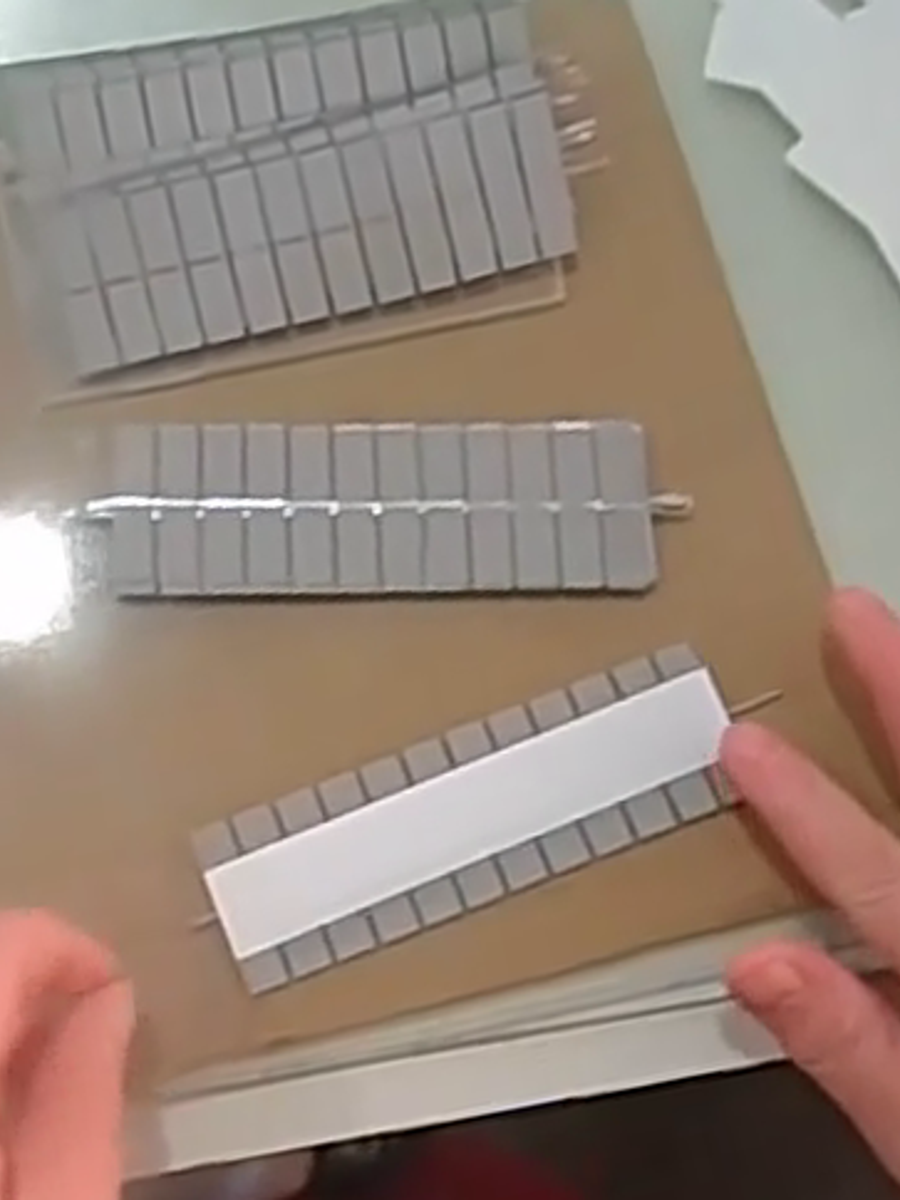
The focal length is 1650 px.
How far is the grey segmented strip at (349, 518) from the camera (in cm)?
39.5
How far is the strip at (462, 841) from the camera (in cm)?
37.9
